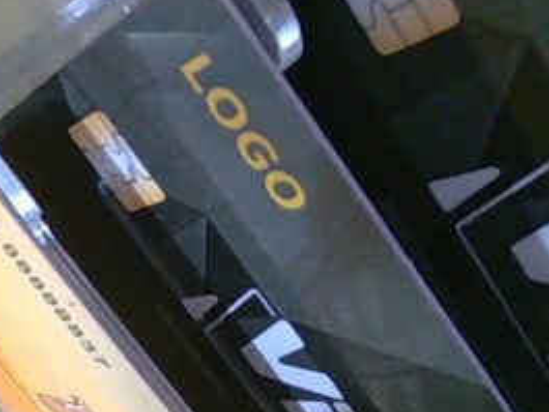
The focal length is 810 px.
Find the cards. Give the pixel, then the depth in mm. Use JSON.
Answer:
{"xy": [315, 328], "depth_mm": 79}

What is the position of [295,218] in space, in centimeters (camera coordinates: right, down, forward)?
(0.2, 0.1, 7.2)

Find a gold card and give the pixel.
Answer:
[90, 398]

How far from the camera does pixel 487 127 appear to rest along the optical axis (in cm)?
6.2

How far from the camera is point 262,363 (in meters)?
0.09

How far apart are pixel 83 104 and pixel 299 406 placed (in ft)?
0.13

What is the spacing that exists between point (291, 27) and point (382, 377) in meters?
0.04

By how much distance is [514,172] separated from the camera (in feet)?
0.21

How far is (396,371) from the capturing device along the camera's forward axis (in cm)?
7.7

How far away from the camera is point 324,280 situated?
2.93 inches

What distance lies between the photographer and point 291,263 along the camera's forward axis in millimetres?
75

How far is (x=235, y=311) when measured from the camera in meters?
0.08

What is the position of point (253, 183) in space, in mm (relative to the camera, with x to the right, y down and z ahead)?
(-2, -2, 72)

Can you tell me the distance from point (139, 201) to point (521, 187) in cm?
3.7

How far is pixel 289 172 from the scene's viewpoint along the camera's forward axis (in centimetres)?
6.9
